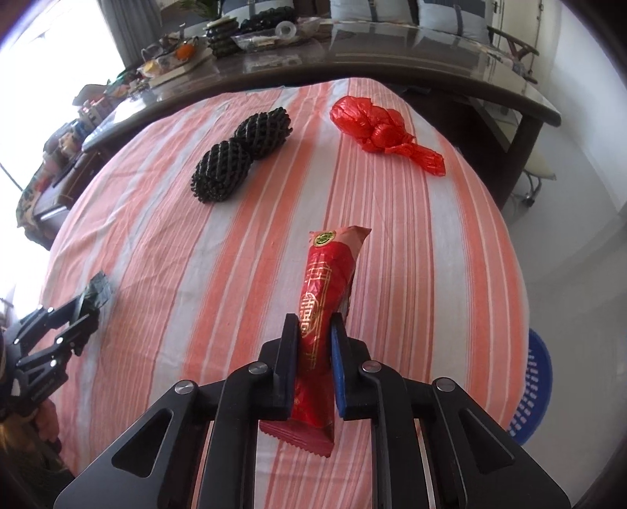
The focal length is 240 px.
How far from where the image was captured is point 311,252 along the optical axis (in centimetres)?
12.5

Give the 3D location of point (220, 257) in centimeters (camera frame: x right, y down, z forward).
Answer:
(-7.3, -0.1, 18.7)

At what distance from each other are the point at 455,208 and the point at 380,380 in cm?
16.1

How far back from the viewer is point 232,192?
0.220 meters

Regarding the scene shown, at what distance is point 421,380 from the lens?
120mm

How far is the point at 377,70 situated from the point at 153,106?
1.580 ft

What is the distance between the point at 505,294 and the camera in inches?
5.20

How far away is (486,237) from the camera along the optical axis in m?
0.154

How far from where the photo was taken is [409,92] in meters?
0.583

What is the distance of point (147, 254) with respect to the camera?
199 millimetres

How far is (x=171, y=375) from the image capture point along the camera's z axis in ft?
0.474

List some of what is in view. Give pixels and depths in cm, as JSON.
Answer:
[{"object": "long red wrapper", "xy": [327, 290], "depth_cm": 11.3}, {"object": "black foam netting", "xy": [239, 155], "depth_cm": 20.2}]

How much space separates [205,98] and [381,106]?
0.343m

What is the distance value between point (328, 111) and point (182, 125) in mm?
249

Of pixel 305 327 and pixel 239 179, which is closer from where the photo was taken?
pixel 305 327

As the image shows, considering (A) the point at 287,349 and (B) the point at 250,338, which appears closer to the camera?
(A) the point at 287,349

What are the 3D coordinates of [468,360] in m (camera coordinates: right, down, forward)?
(0.100, 0.064, 0.119)

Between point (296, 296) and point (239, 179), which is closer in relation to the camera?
point (296, 296)
